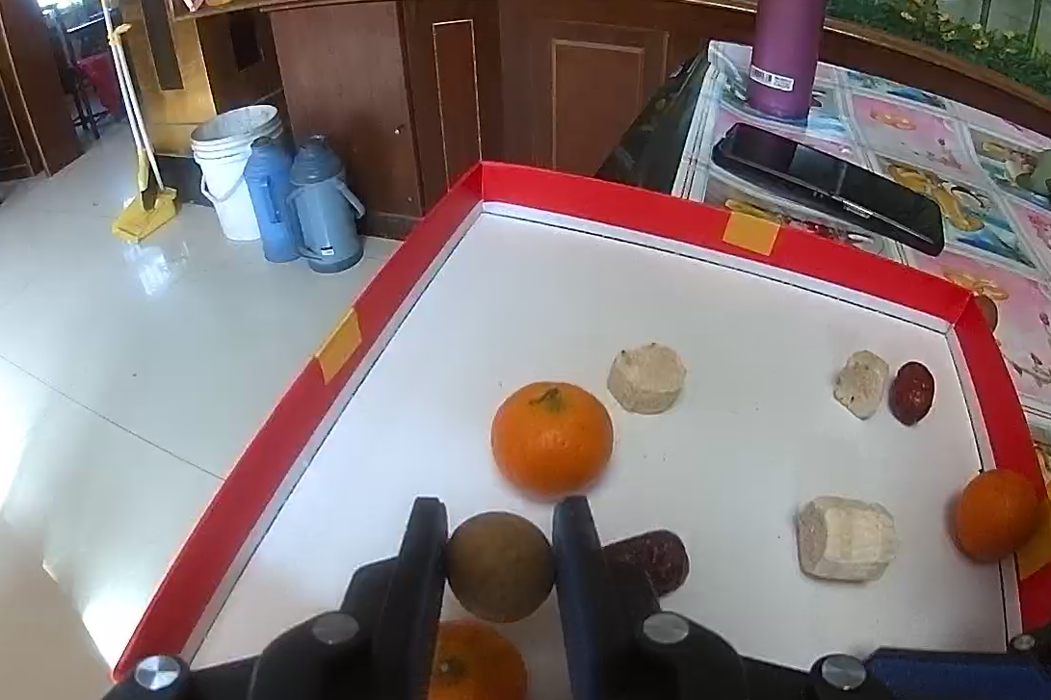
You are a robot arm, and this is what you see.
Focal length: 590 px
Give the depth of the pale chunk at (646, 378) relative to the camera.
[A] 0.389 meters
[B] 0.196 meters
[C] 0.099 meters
[B] 0.196 meters
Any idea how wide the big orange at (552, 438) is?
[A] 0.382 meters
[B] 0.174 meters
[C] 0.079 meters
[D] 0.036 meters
[D] 0.036 meters
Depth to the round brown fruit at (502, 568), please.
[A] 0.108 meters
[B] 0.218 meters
[A] 0.108 meters
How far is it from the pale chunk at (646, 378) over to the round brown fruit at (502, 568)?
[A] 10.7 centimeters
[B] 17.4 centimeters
[A] 10.7 centimeters
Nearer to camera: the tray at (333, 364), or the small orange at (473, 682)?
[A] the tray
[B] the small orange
[B] the small orange
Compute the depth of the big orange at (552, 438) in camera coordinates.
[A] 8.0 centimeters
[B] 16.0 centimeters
[B] 16.0 centimeters
